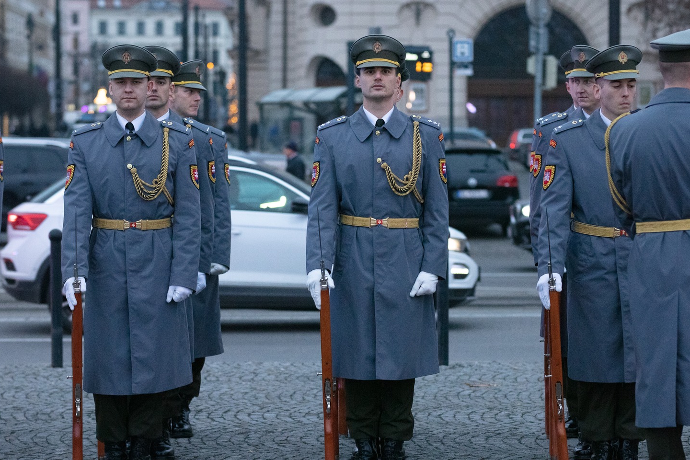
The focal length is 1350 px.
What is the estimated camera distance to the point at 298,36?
177ft

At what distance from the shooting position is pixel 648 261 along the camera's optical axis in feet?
18.0

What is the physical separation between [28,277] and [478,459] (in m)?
6.51

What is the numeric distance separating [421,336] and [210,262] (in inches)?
60.7

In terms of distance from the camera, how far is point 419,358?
653 cm

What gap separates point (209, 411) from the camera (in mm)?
8534

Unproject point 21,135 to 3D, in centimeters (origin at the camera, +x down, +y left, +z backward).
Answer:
(-336, 1149, -4814)

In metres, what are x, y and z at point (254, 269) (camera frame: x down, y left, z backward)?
(0.36, 0.83, -12.38)

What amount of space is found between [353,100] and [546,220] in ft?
64.7

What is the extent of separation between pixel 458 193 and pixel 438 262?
1603cm

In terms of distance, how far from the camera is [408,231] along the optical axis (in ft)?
21.6

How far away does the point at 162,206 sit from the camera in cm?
659

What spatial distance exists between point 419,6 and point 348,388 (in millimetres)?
45863

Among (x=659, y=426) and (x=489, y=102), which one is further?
(x=489, y=102)

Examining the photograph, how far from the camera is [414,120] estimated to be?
21.9 feet

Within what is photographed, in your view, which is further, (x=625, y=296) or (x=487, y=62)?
(x=487, y=62)

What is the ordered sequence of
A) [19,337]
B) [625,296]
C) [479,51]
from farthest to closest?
[479,51]
[19,337]
[625,296]

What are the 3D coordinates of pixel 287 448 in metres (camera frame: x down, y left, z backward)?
(1.20, 0.31, -7.40)

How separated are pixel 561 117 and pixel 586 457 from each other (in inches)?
69.8

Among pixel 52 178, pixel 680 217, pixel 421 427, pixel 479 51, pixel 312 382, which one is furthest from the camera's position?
pixel 479 51

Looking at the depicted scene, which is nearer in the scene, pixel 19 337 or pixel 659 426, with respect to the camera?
pixel 659 426

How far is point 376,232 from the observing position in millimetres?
6563

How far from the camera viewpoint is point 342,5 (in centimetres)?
5146
